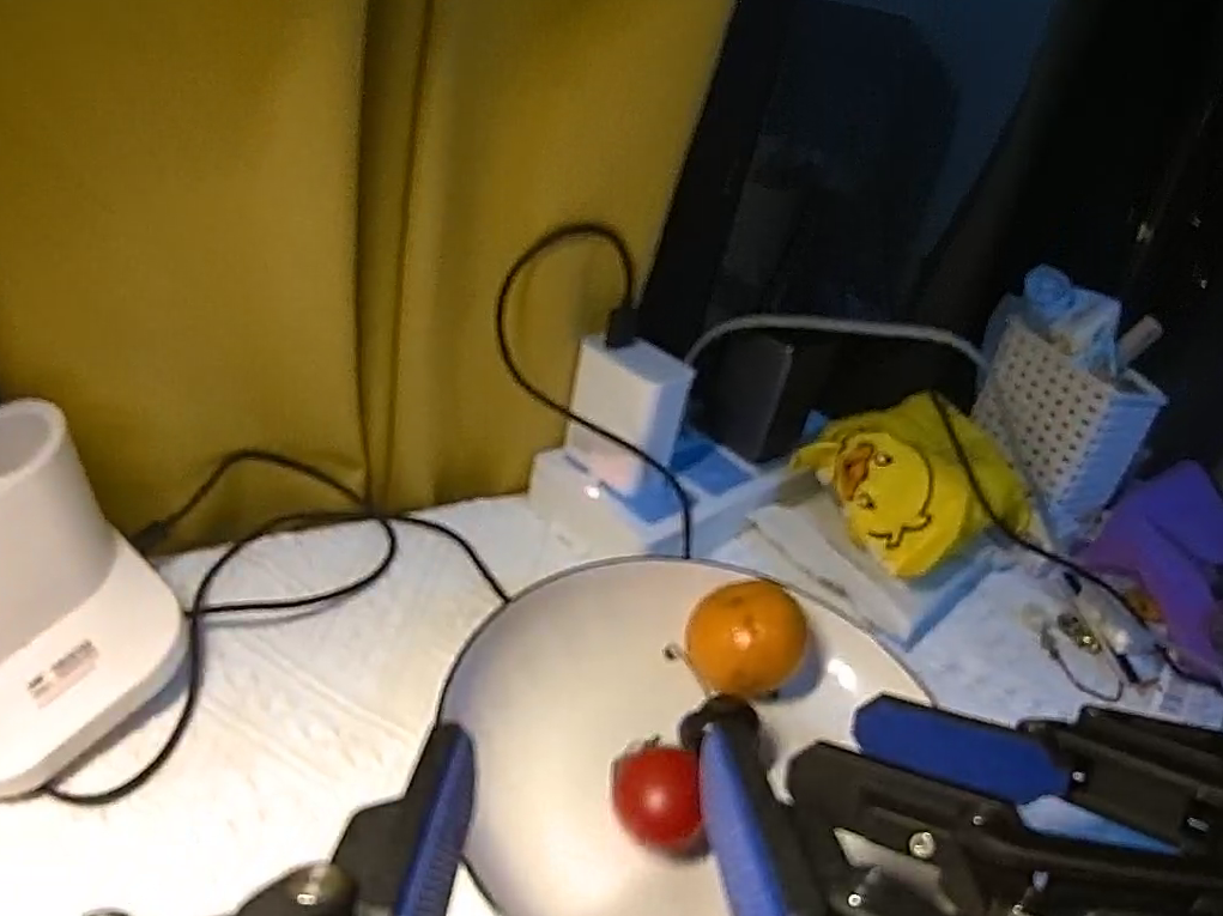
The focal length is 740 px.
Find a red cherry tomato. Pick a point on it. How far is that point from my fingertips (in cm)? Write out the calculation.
Where the fingertips would meet: at (581, 758), depth ≈ 13.1 cm
Red cherry tomato: at (658, 783), depth ≈ 19.9 cm
Forward = object depth - fingertip depth = 19.9 - 13.1 = 6.8 cm
Right of the fingertips ≈ 2.1 cm
Down from the fingertips ≈ 2.6 cm
Straight-line distance = sqrt(forward^2 + right^2 + down^2) = sqrt(6.8^2 + 2.1^2 + 2.6^2) = 7.6 cm
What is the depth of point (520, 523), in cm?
32.9
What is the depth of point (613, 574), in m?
0.27
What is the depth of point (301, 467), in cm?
29.5
